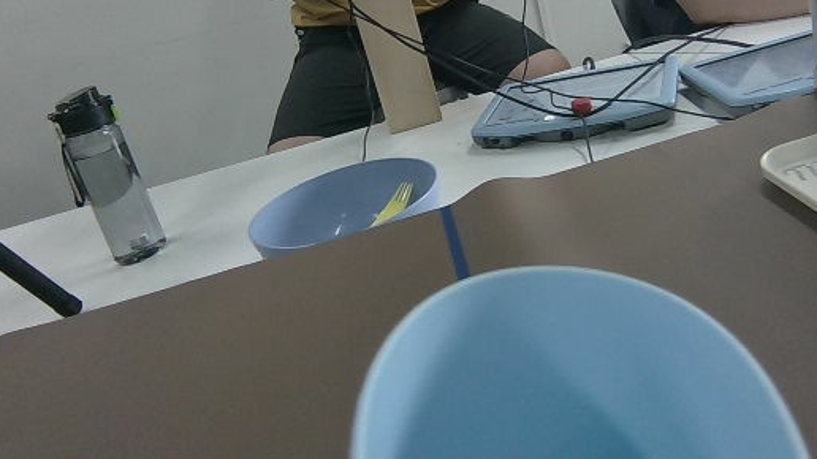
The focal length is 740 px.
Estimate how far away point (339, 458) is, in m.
0.387
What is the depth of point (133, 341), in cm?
56.0
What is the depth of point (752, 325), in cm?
40.8
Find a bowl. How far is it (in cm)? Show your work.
Position in the image: (331, 206)
Edge pixels: (249, 231), (436, 173)
Size in the image = sqrt((436 - 249)^2 + (231 - 173)^2) = 196 px
Actual size ≈ 19.6 cm
Distance = focal length * actual size / size in the image = 740 * 19.6 / 196 = 74.0 cm
